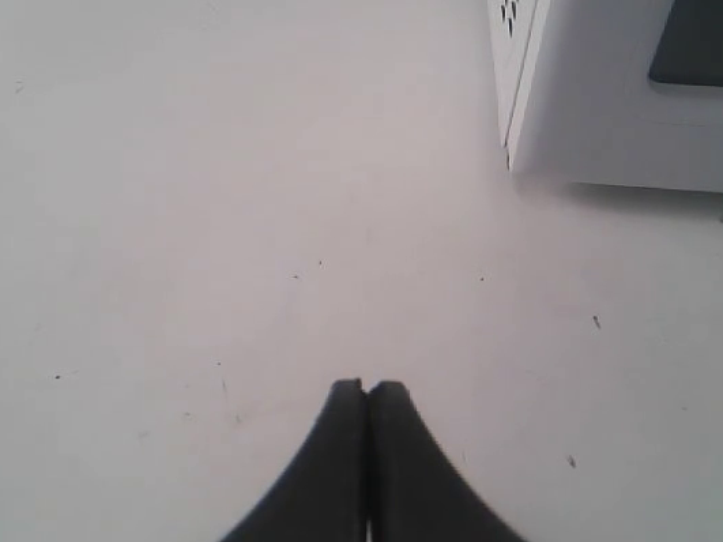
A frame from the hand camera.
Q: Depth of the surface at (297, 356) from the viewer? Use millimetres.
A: 289 mm
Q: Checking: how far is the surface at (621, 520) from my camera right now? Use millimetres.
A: 240 mm
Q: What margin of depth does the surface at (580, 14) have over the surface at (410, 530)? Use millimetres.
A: 216 mm
